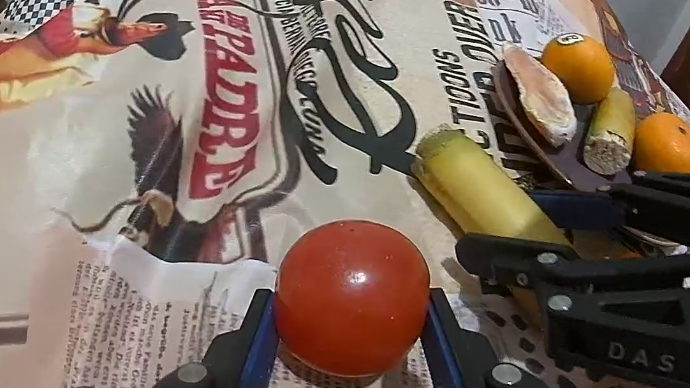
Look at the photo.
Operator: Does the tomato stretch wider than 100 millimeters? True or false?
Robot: False.
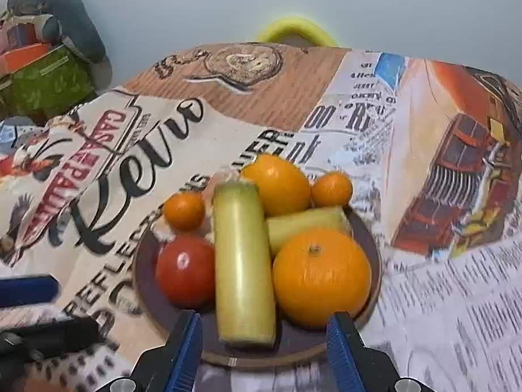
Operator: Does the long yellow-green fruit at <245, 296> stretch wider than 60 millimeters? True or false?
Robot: False.
